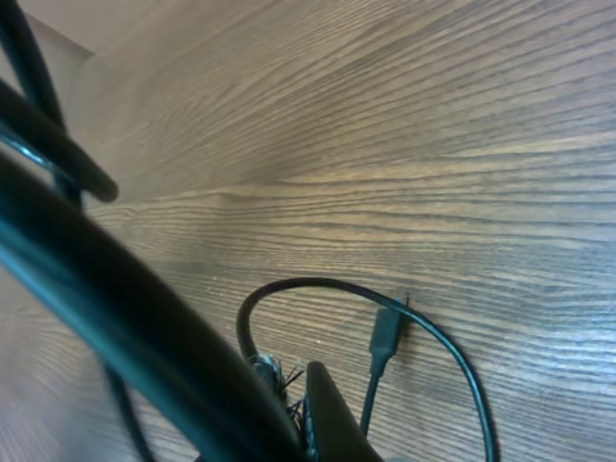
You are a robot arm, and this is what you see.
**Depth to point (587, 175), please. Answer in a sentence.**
In camera coordinates, point (587, 175) has a depth of 7.5 in.

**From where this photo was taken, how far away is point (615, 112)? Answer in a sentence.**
The scene depth at point (615, 112) is 7.5 in.

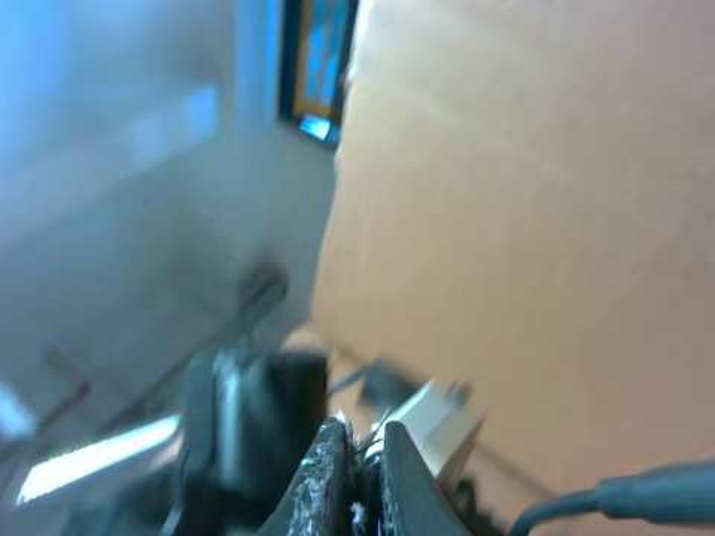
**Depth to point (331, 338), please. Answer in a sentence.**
In camera coordinates, point (331, 338) has a depth of 48.3 in.

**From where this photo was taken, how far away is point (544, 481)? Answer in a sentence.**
The scene depth at point (544, 481) is 40.9 in.

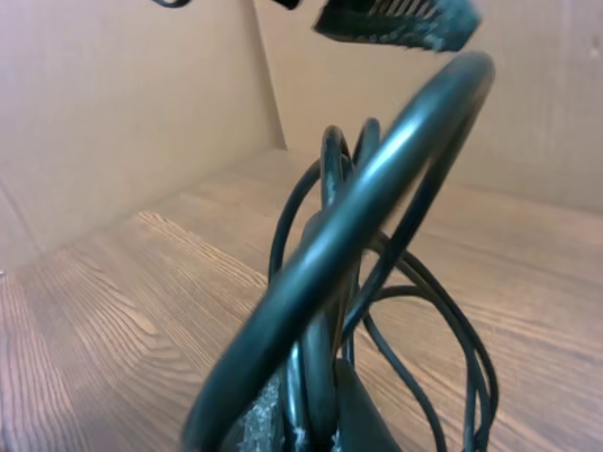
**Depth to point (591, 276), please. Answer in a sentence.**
In camera coordinates, point (591, 276) has a depth of 18.8 in.

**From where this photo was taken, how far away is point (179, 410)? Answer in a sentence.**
The scene depth at point (179, 410) is 17.8 in.

